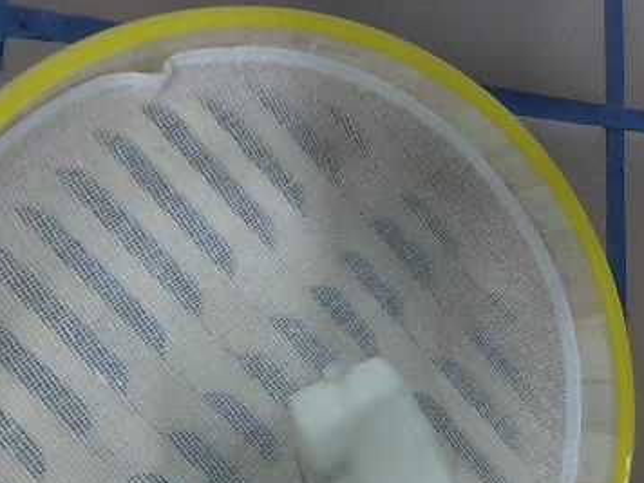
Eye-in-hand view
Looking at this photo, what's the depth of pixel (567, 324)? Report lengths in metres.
Estimated at 0.275 metres.
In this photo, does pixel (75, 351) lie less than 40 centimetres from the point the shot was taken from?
Yes.
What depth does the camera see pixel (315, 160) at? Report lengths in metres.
Approximately 0.270 metres.
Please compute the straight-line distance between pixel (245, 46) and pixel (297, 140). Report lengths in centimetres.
Roughly 3.3 centimetres in a straight line.
